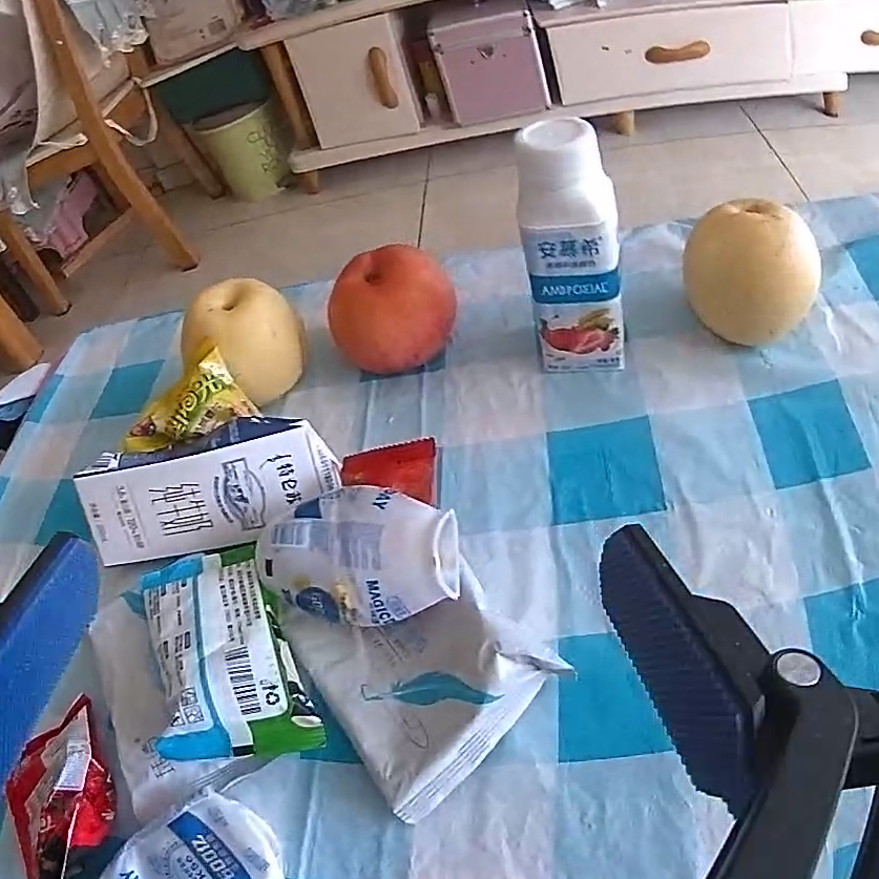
Prompt: If someone dragged the red apple to the red wrapper at 62,799, would that drag bring the object closer to the camera or farther from it?
Response: closer

Prompt: In the wrist camera image, does the red wrapper at 62,799 need to be moved right or left to be at the red apple?
Response: right

Prompt: Which way across the photo must the red wrapper at 62,799 be dragged so that it reaches the yellow snack wrapper at 202,400? Answer right or left.
Response: right

Prompt: Given a 50 mm finger opening, is the red apple too wide? Return a boolean.
Response: true

Prompt: If the robot picked up the yellow snack wrapper at 202,400 and carried it to the red wrapper at 62,799, would that object end up farther from the camera or closer to it than where it started?
Response: closer

Prompt: The red apple doesn't move. Which direction in the frame, up or down, does the red wrapper at 62,799 have to travel to reach it?
Response: up

